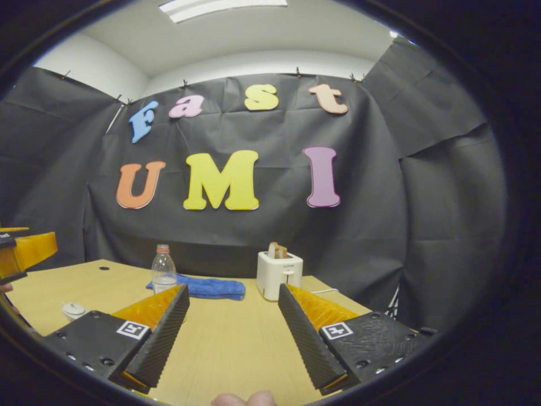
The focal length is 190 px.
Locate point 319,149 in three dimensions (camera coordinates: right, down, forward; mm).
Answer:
(243, -293, 844)

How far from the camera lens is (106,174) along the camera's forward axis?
82.5cm

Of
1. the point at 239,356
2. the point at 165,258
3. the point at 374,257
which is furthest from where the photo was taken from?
the point at 374,257

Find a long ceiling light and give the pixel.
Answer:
[224,7]

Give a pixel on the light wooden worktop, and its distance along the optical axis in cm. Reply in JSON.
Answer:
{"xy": [235, 344], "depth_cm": 28.2}

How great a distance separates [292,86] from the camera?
94.4 cm

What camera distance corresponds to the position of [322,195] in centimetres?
80.4

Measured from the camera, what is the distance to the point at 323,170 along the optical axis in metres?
0.824

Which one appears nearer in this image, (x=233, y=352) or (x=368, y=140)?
(x=233, y=352)

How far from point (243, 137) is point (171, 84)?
101.7 centimetres

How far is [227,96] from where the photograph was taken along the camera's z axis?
92.2 cm

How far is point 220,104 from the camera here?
918 millimetres

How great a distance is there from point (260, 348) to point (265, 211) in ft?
1.970

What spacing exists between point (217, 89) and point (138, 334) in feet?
4.234

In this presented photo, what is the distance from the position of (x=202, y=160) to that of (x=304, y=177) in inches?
19.19

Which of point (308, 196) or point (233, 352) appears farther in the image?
point (308, 196)

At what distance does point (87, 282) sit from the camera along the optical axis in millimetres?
373

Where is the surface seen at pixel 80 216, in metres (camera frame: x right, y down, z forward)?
(-1.159, 0.053, 0.686)

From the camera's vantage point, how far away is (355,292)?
0.735 metres
